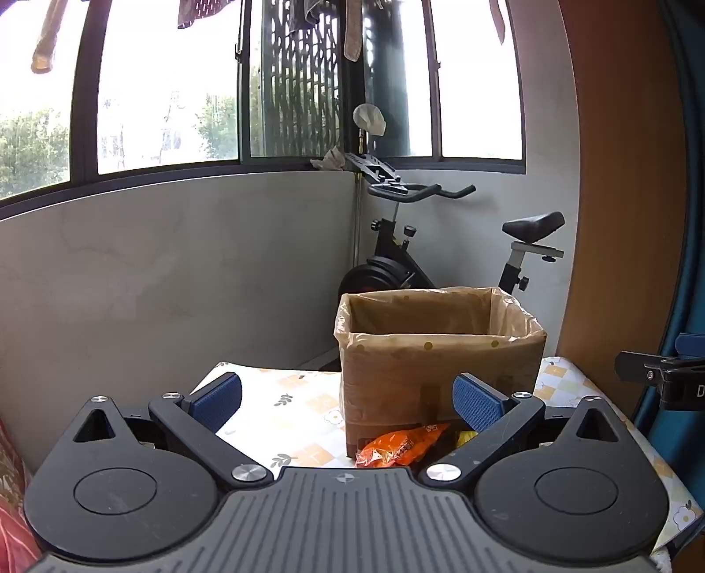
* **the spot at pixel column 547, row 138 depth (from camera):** 105cm
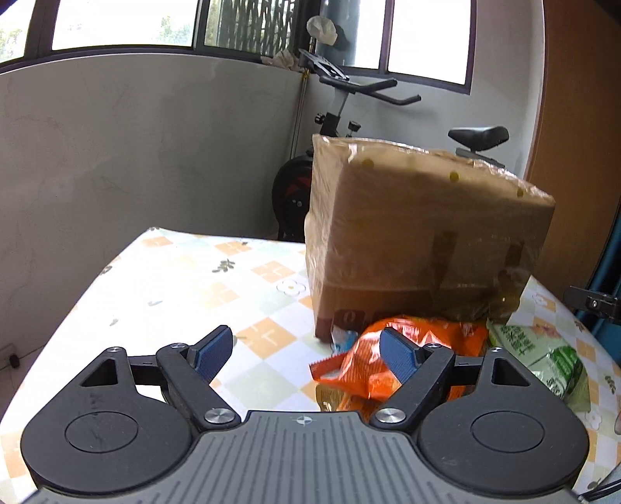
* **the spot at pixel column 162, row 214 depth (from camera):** 109cm
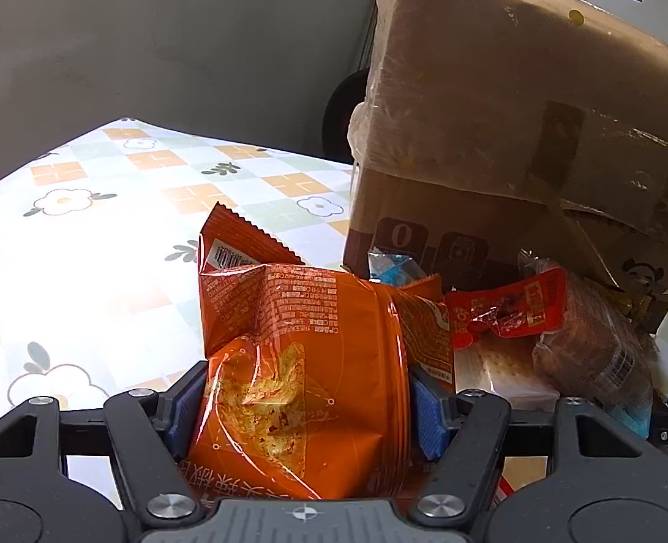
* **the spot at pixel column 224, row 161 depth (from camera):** 48cm
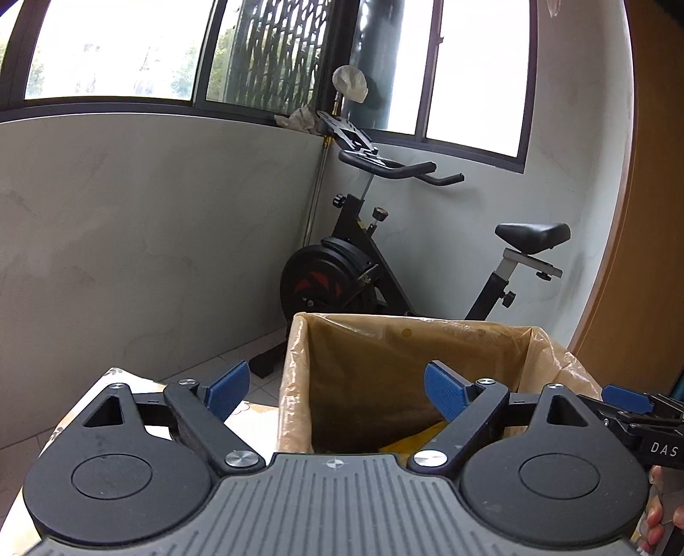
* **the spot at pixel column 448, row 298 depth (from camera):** 127cm
